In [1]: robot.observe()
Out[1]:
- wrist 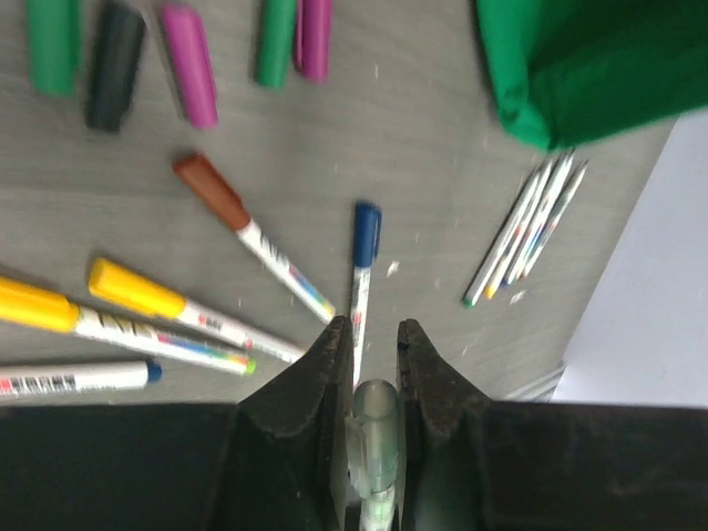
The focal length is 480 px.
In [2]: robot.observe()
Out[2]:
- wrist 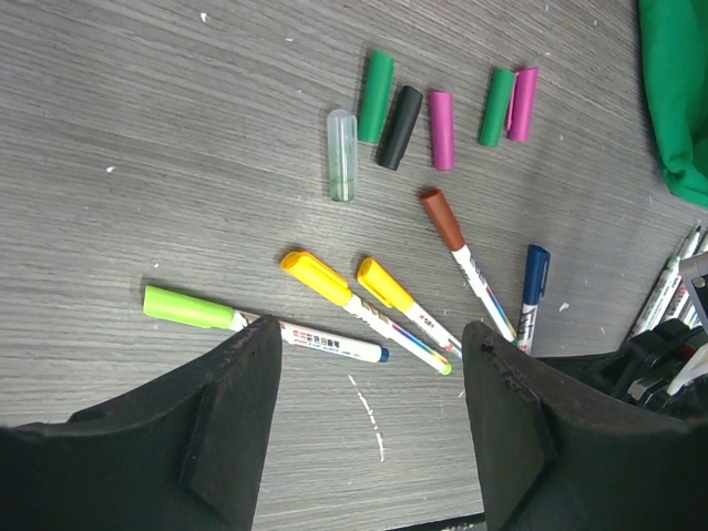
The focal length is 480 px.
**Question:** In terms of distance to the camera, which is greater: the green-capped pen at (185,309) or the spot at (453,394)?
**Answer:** the spot at (453,394)

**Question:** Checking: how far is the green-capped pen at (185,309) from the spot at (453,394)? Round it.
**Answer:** 8 in

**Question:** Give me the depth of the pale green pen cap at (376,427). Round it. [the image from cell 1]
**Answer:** 5 in

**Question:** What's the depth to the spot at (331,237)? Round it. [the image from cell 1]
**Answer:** 11 in

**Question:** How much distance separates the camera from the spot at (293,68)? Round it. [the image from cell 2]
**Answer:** 9 in

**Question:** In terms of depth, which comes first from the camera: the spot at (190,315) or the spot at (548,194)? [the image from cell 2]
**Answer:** the spot at (190,315)

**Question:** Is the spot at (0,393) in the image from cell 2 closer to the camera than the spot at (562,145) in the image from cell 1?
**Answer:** yep

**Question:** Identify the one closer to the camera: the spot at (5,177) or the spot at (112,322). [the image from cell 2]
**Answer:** the spot at (5,177)

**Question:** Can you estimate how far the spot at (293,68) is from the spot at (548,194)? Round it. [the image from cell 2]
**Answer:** 7 in

